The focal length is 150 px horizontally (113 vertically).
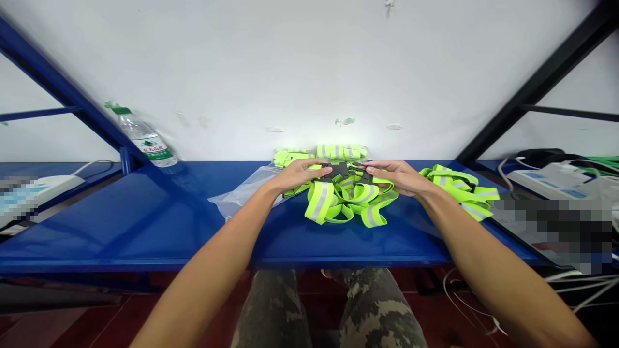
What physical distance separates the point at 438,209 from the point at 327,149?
1.026 feet

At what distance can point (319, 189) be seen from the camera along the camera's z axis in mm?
278

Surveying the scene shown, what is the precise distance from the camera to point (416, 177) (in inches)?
10.24

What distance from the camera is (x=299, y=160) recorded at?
0.301 m

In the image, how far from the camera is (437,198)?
10.04 inches

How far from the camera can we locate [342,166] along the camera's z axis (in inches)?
12.00

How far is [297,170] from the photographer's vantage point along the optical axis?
0.289 meters

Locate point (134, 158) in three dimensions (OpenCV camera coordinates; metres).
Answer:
(-0.589, -0.072, 0.512)

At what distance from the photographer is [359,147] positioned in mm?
454

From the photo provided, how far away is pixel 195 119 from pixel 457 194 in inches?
28.15

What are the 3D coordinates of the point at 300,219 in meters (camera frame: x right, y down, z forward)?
(-0.021, 0.139, 0.354)

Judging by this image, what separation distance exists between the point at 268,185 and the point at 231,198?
0.130 m

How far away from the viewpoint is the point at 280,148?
49.3 cm

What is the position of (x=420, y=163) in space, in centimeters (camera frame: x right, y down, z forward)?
(44.0, -5.6, 59.9)

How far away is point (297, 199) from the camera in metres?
0.387
